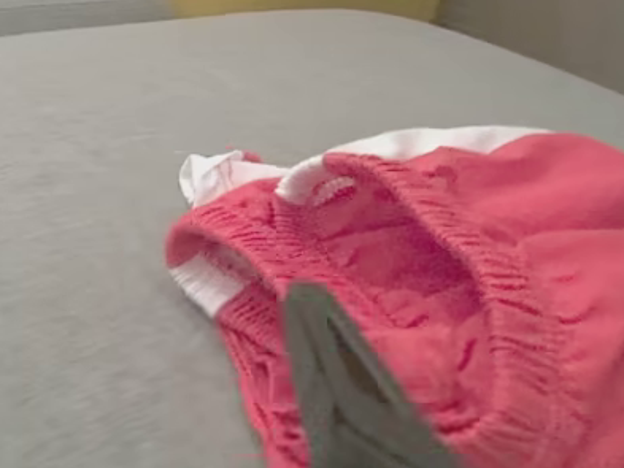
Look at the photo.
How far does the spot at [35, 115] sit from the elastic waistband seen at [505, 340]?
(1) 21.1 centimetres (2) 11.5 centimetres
(1) 21.1 centimetres
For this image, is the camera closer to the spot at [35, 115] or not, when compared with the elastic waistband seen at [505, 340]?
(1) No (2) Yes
(1) No
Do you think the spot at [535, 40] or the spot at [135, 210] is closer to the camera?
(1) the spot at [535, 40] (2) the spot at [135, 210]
(2) the spot at [135, 210]
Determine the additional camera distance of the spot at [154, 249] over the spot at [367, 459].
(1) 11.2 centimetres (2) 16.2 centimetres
(2) 16.2 centimetres
